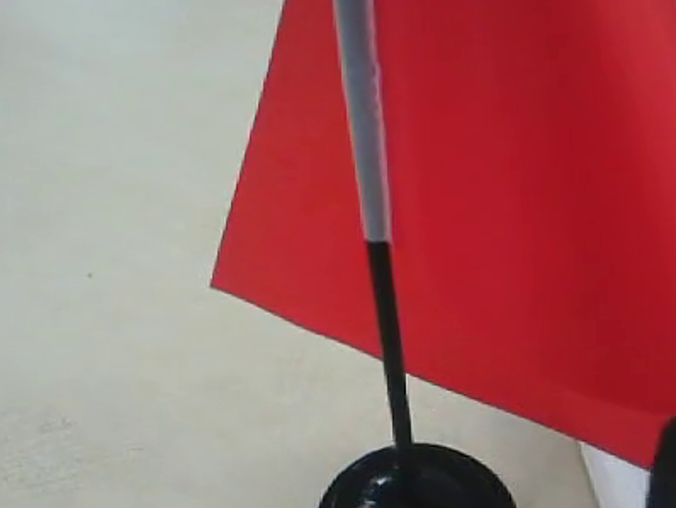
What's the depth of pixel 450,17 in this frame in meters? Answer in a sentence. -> The camera is separated from pixel 450,17 by 0.161 m.
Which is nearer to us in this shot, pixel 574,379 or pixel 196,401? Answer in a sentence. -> Between pixel 574,379 and pixel 196,401, the one closer to the camera is pixel 574,379.
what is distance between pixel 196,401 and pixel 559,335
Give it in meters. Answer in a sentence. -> The distance of pixel 196,401 from pixel 559,335 is about 0.186 m.
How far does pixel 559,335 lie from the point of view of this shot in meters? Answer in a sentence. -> Measured from the camera, pixel 559,335 is 0.190 m away.
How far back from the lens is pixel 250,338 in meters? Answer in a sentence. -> Measured from the camera, pixel 250,338 is 0.362 m away.
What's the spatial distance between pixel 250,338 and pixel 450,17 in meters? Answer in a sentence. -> The direct distance between pixel 250,338 and pixel 450,17 works out to 0.225 m.
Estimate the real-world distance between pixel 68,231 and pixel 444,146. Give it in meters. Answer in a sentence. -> A straight line from pixel 68,231 to pixel 444,146 would be 0.318 m long.
